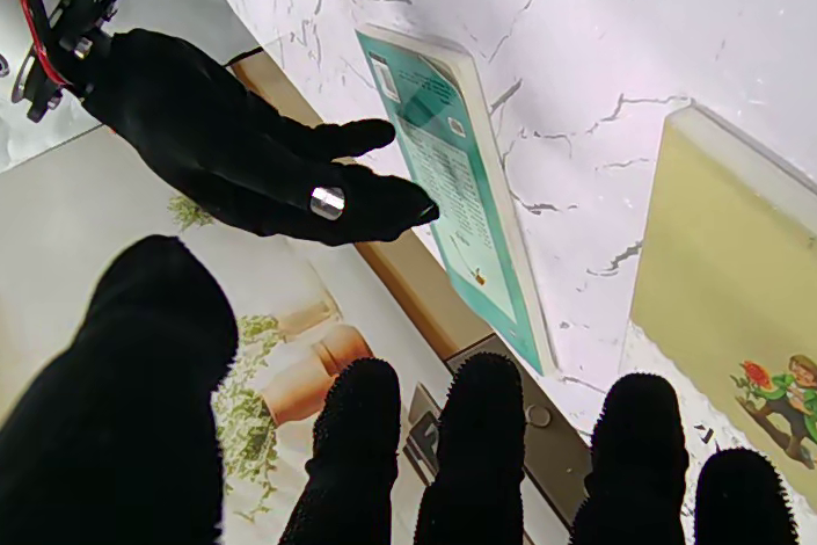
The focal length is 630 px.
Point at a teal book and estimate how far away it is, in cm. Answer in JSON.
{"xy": [427, 82], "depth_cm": 34.0}
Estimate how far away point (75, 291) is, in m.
0.879
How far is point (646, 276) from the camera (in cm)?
23.4
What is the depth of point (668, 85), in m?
0.186
